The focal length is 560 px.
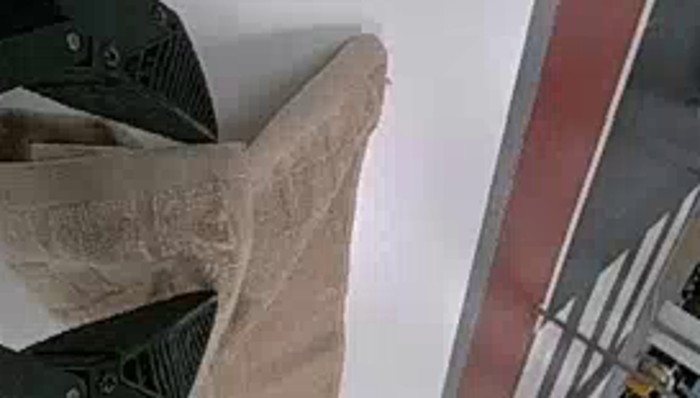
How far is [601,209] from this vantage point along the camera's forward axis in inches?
139.26

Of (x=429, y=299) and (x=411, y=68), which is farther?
(x=429, y=299)

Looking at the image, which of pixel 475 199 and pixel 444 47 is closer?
pixel 444 47

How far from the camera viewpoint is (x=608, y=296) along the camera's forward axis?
4.90m

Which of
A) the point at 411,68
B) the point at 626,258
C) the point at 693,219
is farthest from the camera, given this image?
the point at 693,219

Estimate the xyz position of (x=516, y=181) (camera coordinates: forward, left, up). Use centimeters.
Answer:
(239.1, -73.9, 7.9)

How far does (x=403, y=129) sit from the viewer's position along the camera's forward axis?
373 millimetres

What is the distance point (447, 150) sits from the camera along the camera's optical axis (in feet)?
1.35

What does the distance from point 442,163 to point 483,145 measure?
0.05 meters

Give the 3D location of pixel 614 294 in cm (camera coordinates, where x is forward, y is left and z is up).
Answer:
(498.1, -250.4, -89.9)

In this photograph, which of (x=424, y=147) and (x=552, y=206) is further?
(x=552, y=206)

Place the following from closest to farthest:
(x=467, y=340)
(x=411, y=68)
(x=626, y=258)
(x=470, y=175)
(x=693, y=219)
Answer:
(x=411, y=68)
(x=470, y=175)
(x=467, y=340)
(x=626, y=258)
(x=693, y=219)

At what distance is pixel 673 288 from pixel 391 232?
8.70m

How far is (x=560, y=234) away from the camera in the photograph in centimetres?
317.4

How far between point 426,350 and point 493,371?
10.413 feet

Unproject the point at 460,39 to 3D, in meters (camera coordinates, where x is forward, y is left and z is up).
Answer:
(0.364, -0.074, 0.105)

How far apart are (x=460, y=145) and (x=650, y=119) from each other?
139.19 inches

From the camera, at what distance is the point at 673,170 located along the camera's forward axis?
14.805 ft

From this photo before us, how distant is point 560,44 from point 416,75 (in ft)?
6.56

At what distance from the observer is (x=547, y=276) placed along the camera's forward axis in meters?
3.35

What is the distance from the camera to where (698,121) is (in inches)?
171.77

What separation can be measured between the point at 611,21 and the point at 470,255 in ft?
7.36

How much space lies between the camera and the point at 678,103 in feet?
12.18
